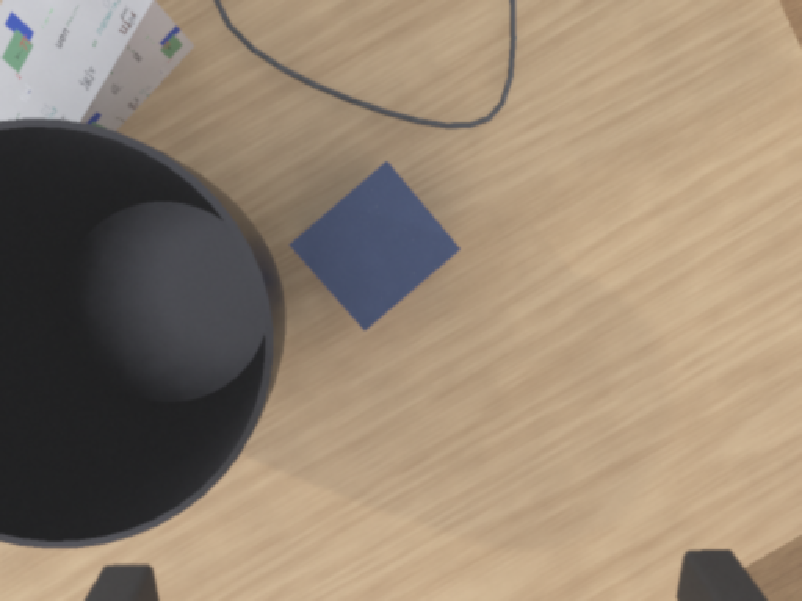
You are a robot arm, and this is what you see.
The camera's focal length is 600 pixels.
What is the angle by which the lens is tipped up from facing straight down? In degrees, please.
approx. 7 deg
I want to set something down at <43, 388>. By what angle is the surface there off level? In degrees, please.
approx. 77 deg
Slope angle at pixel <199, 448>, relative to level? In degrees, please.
approx. 82 deg
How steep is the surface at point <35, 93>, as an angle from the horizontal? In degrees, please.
approx. 22 deg
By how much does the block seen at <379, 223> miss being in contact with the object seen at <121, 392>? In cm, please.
approx. 1.1 centimeters
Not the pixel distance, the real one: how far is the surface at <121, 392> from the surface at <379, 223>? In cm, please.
approx. 20.6 centimeters
